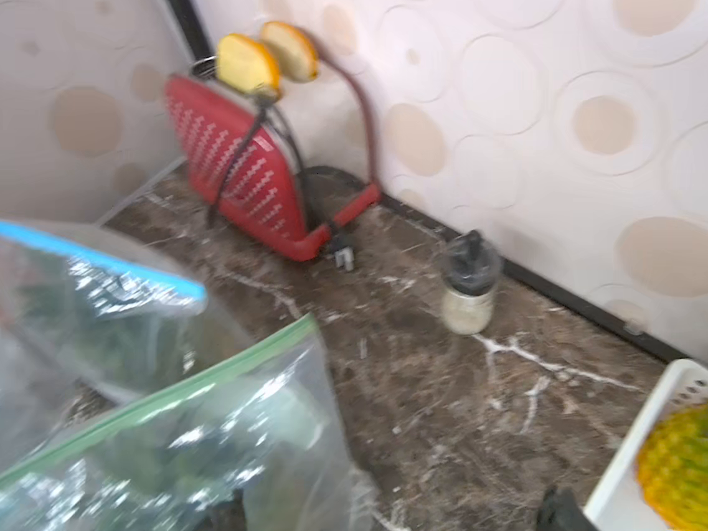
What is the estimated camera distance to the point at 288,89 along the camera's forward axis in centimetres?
52.5

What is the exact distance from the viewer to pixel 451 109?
0.50 meters

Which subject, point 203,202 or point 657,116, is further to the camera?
point 203,202

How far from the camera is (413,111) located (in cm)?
54.5

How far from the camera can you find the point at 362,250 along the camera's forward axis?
0.61 meters

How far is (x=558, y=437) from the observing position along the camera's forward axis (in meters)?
0.43

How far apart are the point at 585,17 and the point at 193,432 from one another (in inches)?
15.90

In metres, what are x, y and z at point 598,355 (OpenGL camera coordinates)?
(0.293, -0.100, -0.470)

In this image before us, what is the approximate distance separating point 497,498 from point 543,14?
0.43 metres

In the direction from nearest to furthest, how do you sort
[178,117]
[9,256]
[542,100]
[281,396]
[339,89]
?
[281,396]
[9,256]
[542,100]
[339,89]
[178,117]

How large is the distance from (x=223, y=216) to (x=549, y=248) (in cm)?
48.8

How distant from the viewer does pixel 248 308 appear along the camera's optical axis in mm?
584

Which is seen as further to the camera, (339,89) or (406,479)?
(339,89)

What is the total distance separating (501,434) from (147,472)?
14.02 inches

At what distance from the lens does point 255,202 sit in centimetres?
57.9

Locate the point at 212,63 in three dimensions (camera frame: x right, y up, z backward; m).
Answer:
(-0.182, 0.247, -0.581)

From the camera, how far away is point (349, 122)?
0.56 meters

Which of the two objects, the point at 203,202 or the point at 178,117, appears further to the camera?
the point at 203,202

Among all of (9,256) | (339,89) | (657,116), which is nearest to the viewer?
(9,256)

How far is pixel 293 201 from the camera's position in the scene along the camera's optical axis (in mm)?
539

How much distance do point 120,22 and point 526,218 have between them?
660mm

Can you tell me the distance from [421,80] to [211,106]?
25.3cm

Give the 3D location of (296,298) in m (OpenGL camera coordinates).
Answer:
(-0.076, -0.043, -0.581)
